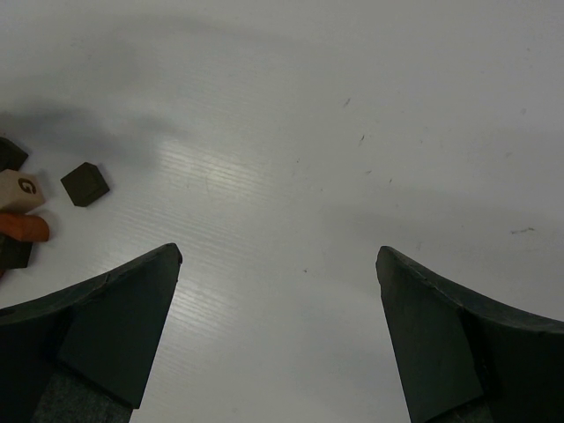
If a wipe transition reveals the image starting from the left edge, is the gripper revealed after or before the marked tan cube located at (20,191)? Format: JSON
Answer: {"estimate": "after"}
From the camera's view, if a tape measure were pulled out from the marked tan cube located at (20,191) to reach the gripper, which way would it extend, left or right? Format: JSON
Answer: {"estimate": "right"}
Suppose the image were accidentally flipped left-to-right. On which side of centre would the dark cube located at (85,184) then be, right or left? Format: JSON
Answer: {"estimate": "right"}
